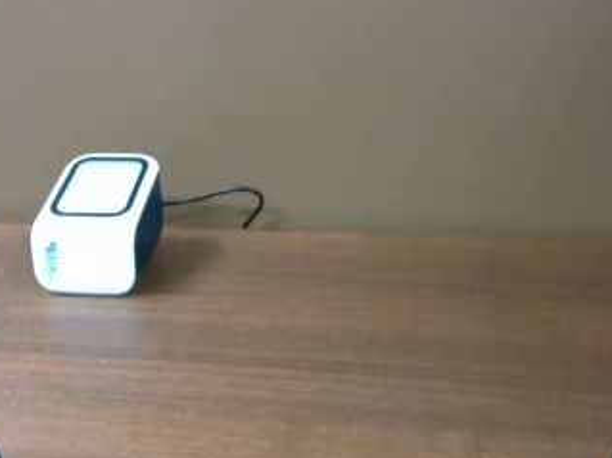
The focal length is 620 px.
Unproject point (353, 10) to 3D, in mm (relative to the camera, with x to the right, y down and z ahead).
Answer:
(43, -194, 558)

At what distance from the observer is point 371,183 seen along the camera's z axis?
62.3 centimetres

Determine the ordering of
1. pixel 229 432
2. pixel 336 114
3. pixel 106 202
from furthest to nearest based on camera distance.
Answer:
pixel 336 114 → pixel 106 202 → pixel 229 432

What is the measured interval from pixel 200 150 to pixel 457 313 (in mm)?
302

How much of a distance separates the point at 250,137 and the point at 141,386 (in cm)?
28.9

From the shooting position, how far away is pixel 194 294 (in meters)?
0.522

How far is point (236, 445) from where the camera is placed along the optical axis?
0.358 meters

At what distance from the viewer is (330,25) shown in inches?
22.25

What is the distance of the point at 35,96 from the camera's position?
2.042ft

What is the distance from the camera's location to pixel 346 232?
0.629m

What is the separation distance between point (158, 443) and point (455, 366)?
0.202 meters

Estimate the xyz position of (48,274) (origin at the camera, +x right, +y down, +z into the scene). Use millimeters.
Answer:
(-213, 38, 514)

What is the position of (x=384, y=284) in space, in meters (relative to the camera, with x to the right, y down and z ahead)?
(0.067, 0.048, 0.532)

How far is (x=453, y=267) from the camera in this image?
561 mm

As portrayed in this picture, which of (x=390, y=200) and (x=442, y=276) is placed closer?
(x=442, y=276)

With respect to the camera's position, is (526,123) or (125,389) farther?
(526,123)

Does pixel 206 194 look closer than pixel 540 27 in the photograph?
No

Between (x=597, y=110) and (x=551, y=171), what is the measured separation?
68mm

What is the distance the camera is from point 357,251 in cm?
59.2

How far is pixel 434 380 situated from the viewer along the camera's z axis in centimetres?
41.2

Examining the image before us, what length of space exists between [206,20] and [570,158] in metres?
0.365

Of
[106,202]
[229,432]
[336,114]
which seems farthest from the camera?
[336,114]

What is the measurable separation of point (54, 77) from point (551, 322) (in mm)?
507
